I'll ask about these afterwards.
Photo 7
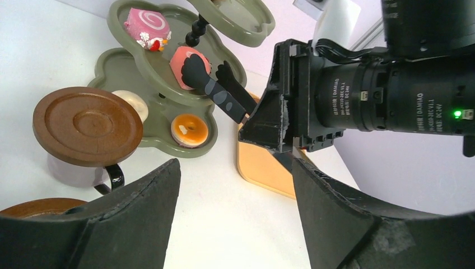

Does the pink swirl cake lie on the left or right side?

left

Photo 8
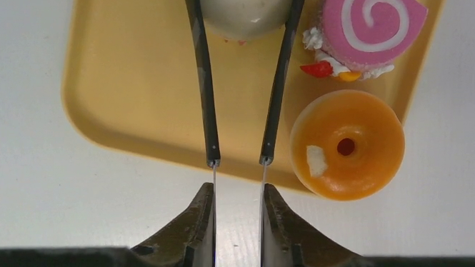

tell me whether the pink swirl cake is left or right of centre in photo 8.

right

